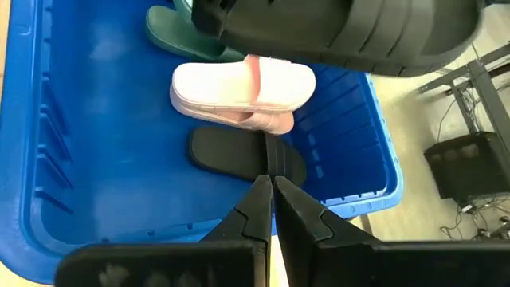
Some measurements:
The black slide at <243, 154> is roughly 9.0 centimeters across.
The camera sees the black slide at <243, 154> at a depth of 45.5 centimeters.
